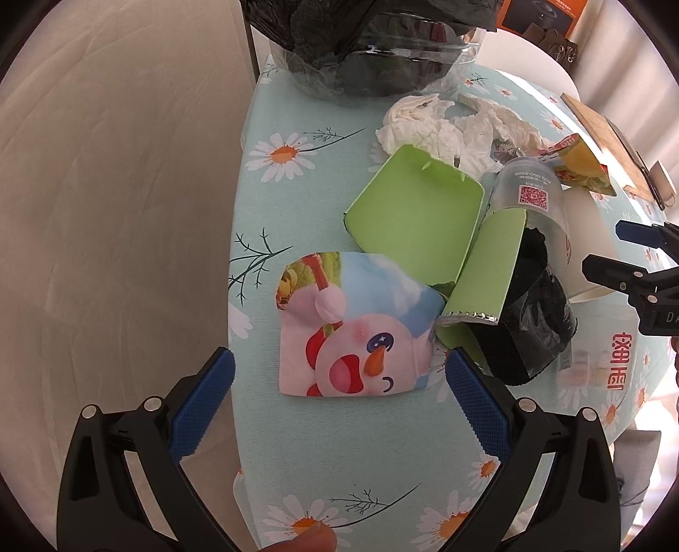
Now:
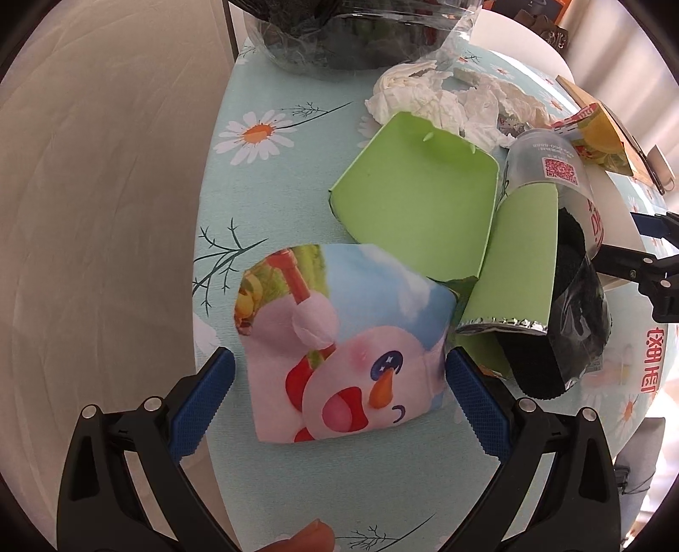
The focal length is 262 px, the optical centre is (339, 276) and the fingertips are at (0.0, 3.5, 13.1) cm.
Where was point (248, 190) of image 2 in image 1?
[276, 205]
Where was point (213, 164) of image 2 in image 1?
[245, 180]
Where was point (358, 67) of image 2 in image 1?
[371, 95]
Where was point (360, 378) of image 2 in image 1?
[359, 349]
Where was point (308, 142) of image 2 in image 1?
[327, 165]
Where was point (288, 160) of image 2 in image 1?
[310, 181]
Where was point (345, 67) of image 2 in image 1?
[360, 95]
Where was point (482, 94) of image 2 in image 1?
[479, 122]
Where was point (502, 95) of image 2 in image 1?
[498, 122]
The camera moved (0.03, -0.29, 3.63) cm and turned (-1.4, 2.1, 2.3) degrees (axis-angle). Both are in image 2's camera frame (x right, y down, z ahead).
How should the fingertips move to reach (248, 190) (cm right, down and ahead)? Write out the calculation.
In image 1: (276, 205)
Lens distortion: too large to triangulate
Estimated depth: about 14.7 cm
Right of the camera: about -5.5 cm
Down from the camera: about -5.2 cm
From the fingertips = (right, down, depth) - fingertips = (-5.5, -5.2, 14.7) - (0.0, 3.5, 13.1) = (-5.5, -8.7, 1.6) cm
Between the fingers? no
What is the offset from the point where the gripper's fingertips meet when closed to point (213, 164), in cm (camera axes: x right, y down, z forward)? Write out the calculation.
In image 1: (245, 180)
Lens distortion: too large to triangulate
Estimated depth: about 15.4 cm
Right of the camera: about -8.7 cm
Down from the camera: about -7.7 cm
From the fingertips = (right, down, depth) - fingertips = (-8.7, -7.7, 15.4) - (0.0, 3.5, 13.1) = (-8.7, -11.2, 2.3) cm
Between the fingers? no
